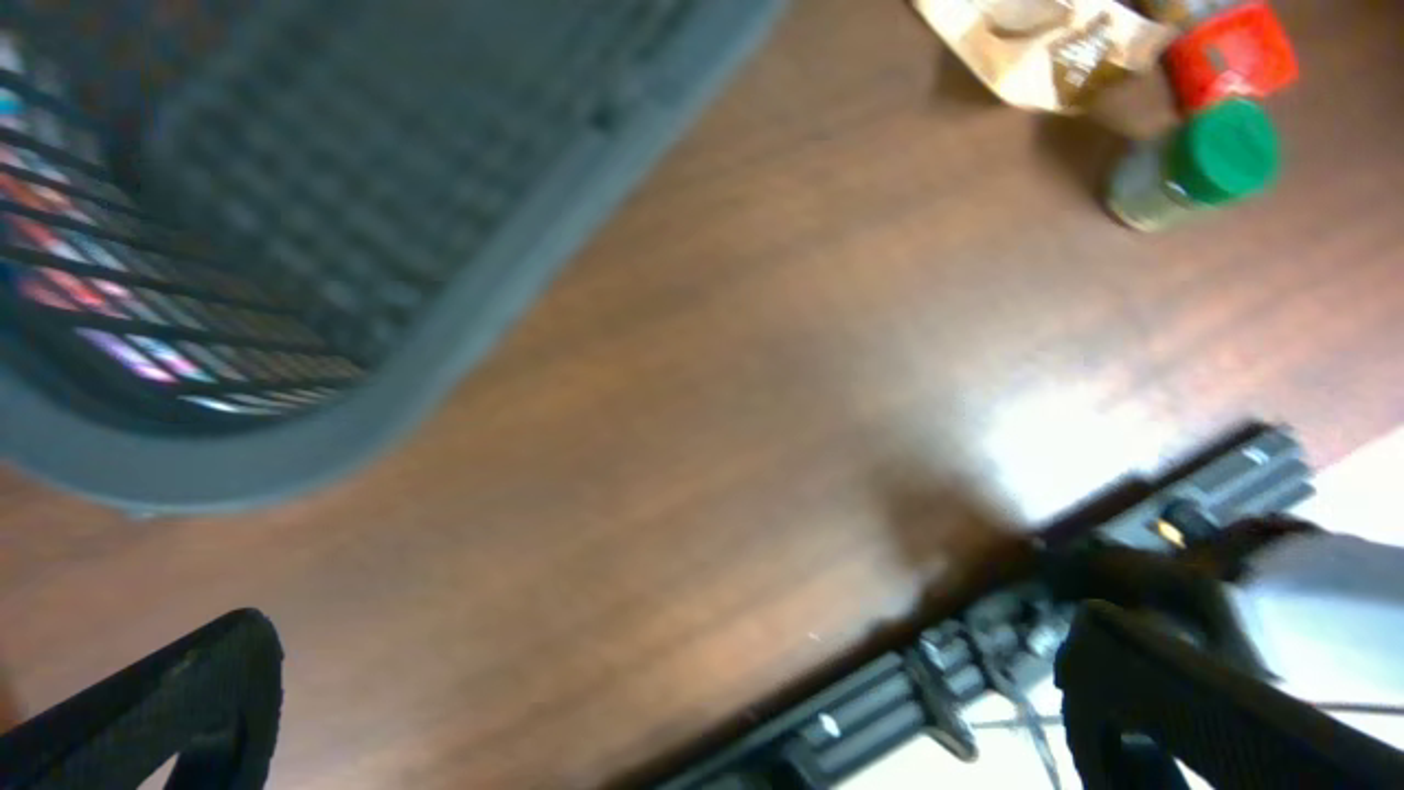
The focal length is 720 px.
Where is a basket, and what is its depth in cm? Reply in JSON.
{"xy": [314, 176], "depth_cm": 42.0}
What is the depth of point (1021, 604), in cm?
47.9
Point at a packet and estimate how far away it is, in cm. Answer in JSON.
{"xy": [1049, 51], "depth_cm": 48.2}
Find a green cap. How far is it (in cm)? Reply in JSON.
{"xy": [1225, 150], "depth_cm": 45.9}
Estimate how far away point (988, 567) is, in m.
0.50
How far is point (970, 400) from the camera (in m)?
0.51
